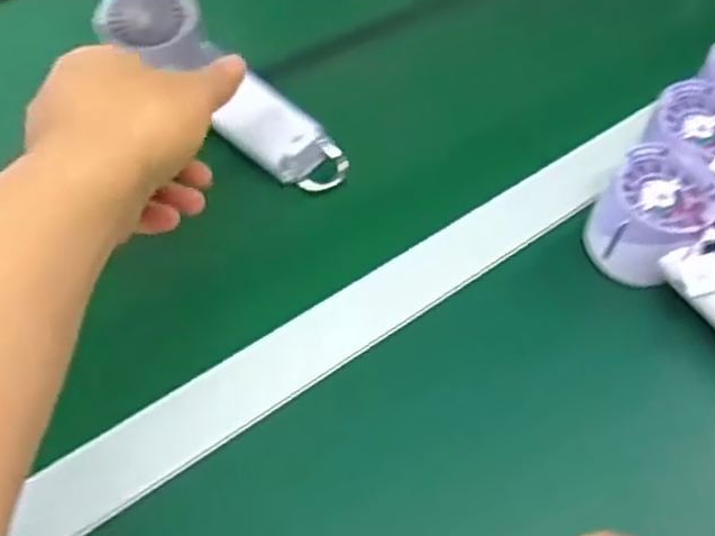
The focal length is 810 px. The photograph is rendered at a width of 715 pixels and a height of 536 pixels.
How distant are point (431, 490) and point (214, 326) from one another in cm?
19.3

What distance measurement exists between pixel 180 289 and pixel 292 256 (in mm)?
90

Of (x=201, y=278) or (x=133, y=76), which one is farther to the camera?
(x=201, y=278)

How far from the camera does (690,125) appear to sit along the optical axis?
48.8cm

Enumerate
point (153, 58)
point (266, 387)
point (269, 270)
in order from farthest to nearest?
1. point (269, 270)
2. point (153, 58)
3. point (266, 387)

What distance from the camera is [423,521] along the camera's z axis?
57.4 cm

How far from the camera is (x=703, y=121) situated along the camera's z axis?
486 mm

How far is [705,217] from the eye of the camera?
44.0 centimetres

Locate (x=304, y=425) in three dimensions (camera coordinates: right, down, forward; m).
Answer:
(-0.035, 0.110, 0.591)

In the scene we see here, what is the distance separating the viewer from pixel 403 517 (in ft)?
1.892

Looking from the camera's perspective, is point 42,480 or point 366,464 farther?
point 366,464

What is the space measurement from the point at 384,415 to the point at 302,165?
18.7 centimetres

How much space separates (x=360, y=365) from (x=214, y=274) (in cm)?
12.3

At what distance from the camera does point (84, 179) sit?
12.54 inches

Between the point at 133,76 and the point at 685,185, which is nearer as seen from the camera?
the point at 133,76

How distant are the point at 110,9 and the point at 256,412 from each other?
0.293m

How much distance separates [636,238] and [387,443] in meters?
0.241

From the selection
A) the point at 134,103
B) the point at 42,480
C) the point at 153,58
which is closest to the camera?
the point at 134,103

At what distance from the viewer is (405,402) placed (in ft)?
1.914

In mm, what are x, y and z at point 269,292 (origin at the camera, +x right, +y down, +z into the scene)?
(-64, 18, 631)

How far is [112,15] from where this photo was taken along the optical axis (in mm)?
558

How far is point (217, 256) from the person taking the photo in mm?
603

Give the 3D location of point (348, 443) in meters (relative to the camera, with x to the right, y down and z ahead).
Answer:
(-0.005, 0.123, 0.589)
